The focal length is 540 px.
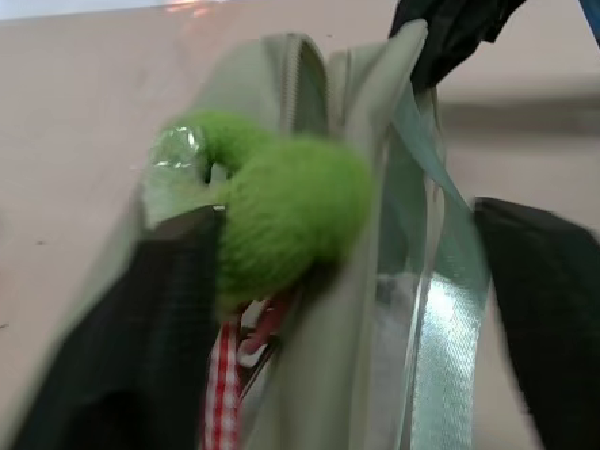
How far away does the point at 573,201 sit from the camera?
310 millimetres

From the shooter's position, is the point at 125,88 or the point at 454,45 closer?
the point at 454,45

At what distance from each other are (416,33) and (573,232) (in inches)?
4.97

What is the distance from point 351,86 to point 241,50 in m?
0.045

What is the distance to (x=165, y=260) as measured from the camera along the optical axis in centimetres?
8.0

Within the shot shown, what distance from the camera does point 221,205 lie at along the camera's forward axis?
0.367 ft

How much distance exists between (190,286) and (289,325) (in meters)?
0.046

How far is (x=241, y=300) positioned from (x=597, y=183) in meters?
0.280

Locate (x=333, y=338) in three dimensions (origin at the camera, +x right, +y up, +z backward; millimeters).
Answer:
(7, -24, -118)

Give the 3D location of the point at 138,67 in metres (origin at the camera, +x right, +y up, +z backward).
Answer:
(-0.159, 0.157, -0.518)

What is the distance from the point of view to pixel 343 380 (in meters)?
0.116

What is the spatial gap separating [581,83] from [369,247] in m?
0.340

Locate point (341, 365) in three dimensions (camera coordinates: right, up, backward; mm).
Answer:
(9, -30, -117)

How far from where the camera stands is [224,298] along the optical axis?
0.113 metres

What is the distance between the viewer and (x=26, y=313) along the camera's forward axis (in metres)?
0.320

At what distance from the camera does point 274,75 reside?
0.182 metres

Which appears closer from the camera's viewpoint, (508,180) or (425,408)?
(425,408)

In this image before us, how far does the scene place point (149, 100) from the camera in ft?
1.532

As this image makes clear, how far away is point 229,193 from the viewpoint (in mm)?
115

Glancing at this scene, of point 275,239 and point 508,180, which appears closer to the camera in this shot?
point 275,239

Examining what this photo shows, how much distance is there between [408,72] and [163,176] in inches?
3.63

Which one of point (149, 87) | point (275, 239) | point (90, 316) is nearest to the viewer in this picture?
point (90, 316)

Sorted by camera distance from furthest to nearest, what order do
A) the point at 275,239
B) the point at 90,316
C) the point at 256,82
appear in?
1. the point at 256,82
2. the point at 275,239
3. the point at 90,316
